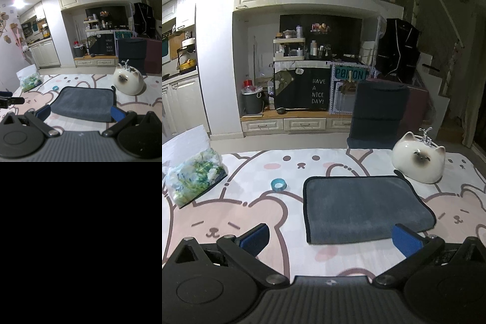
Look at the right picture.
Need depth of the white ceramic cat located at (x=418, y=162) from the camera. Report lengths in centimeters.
It's roughly 48.3 centimeters from the lens.
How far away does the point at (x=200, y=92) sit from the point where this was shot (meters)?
The camera is 1.681 meters from the point at (x=200, y=92).
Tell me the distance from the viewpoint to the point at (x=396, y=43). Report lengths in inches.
Roughly 60.4 inches from the viewpoint.
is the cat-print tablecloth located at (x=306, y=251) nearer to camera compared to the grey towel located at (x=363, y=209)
yes
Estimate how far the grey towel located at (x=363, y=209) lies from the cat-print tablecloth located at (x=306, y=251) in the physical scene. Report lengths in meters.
I'd say 0.162 meters.
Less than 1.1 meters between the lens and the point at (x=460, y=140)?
no
